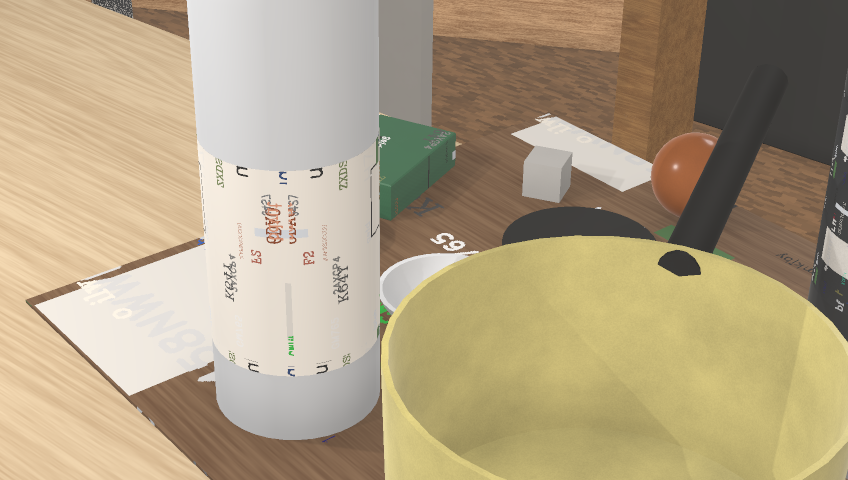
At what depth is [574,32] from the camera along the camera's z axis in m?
3.623

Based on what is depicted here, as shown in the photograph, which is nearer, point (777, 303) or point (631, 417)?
point (777, 303)

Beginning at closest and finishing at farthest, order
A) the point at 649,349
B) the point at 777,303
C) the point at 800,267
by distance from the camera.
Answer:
the point at 777,303 → the point at 649,349 → the point at 800,267

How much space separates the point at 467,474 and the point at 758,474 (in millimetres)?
215

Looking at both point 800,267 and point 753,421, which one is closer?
point 753,421

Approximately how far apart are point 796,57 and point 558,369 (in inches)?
97.34

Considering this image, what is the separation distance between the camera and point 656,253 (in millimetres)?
684

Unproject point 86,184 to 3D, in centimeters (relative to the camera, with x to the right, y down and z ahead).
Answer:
(-23.0, -3.8, 97.5)

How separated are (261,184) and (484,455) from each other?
18.0 centimetres

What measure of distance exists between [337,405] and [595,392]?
0.132 metres

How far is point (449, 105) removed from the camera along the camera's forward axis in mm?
3336

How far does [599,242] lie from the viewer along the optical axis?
27.01 inches

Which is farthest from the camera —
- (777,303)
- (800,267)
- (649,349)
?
(800,267)

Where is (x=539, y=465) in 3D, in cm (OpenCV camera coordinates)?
(5.7, 11.2, 71.2)

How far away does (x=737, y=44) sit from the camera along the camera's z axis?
122.95 inches

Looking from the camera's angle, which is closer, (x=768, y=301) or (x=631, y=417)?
(x=768, y=301)

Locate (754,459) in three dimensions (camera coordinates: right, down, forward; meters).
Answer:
(0.160, 0.106, 0.693)

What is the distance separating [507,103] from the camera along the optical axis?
131.88 inches

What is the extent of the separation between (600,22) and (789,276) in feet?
9.137

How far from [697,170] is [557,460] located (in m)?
0.264

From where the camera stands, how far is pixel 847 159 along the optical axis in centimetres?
74.0

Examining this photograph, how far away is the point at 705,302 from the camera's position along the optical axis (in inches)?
26.91

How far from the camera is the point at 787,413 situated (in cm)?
66.4
